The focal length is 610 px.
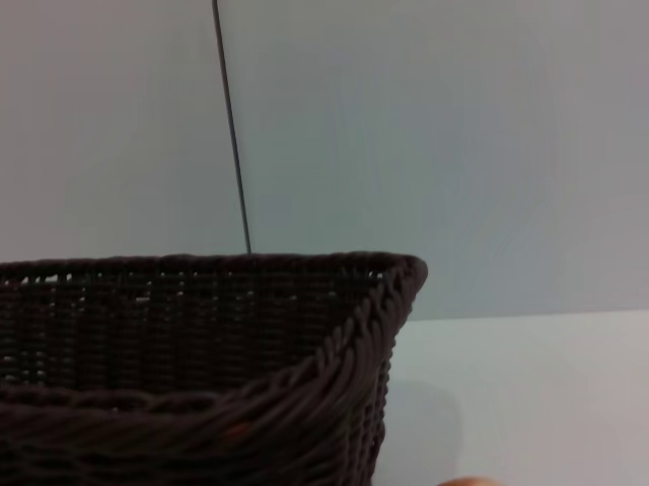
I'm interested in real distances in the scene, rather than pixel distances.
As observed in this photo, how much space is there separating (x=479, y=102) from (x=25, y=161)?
392mm

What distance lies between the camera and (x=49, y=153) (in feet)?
1.78

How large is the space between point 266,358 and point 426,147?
210 mm

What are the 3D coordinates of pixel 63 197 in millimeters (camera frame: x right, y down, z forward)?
(-240, -42, 555)

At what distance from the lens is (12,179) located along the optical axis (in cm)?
55.6

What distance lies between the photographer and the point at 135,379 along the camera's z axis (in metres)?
0.42

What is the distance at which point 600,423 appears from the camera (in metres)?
0.37

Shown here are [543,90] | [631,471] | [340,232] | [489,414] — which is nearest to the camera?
[631,471]

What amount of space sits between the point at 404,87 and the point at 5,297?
0.33 m

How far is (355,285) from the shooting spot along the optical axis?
37.5 cm

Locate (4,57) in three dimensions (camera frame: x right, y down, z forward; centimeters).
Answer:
(-27.3, -15.7, 51.7)

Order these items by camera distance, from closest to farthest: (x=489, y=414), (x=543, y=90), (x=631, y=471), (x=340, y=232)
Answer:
(x=631, y=471)
(x=489, y=414)
(x=543, y=90)
(x=340, y=232)

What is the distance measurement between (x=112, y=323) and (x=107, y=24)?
0.798 ft

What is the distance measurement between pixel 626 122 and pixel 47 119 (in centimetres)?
46.7

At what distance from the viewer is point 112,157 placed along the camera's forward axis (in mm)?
534

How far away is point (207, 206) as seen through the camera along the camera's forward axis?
53.6cm

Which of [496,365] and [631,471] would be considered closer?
[631,471]

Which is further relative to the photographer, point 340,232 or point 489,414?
point 340,232

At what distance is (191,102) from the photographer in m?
0.51

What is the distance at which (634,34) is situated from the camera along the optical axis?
0.43 m

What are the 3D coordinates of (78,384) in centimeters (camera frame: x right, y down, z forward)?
(-17.5, 9.7, 42.8)

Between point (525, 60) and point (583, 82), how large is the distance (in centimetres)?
4.5

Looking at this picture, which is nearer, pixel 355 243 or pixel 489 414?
pixel 489 414
